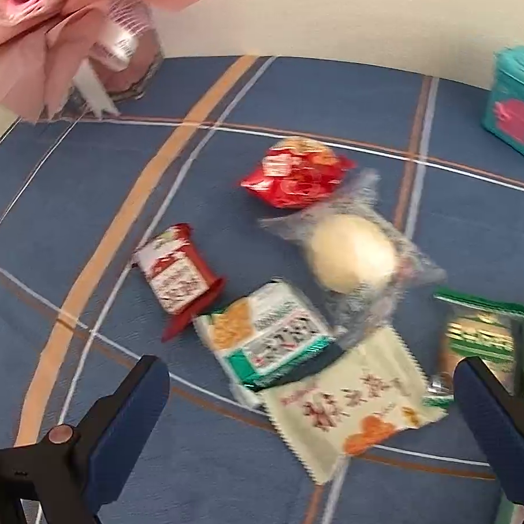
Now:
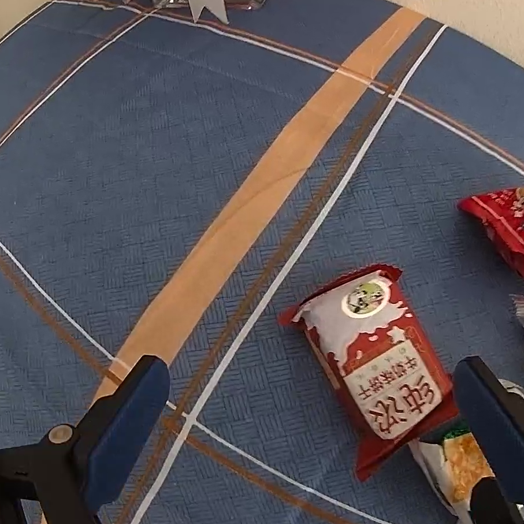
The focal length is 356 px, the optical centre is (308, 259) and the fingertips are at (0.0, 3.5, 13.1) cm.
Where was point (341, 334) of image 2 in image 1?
[149, 261]
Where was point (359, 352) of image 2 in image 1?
[157, 268]
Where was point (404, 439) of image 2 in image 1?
[183, 312]
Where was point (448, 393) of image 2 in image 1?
[213, 283]
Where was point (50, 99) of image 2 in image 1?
[24, 190]
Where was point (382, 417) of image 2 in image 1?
[168, 300]
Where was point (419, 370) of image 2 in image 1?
[191, 272]
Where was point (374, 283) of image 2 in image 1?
[168, 232]
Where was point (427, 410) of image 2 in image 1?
[196, 293]
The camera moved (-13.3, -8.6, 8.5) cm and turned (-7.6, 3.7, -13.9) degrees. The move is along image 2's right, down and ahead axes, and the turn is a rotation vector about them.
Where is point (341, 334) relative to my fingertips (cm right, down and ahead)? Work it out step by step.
Match in image 1: (149, 261)
Lens distortion: too large to triangulate
Depth by eye ~ 13.5 cm
Right of the camera = (x - centre x) * depth / focal length = (341 - 308) * 13.5 / 356 = 1.3 cm
Down from the camera = (y - centre y) * depth / focal length = (334 - 259) * 13.5 / 356 = 2.8 cm
Offset = (right, down, depth) - fingertips = (1.3, 2.8, 13.5) - (0.0, 3.5, 13.1) = (1.3, -0.7, 0.4) cm
Between the fingers? maybe
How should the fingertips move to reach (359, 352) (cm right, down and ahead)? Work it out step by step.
Match in image 1: (157, 268)
Lens distortion: too large to triangulate
Depth by eye ~ 13.3 cm
Right of the camera = (x - centre x) * depth / focal length = (359 - 308) * 13.3 / 356 = 1.9 cm
Down from the camera = (y - centre y) * depth / focal length = (352 - 259) * 13.3 / 356 = 3.5 cm
Offset = (right, down, depth) - fingertips = (1.9, 3.5, 13.3) - (0.0, 3.5, 13.1) = (1.9, 0.0, 0.2) cm
Between the fingers? yes
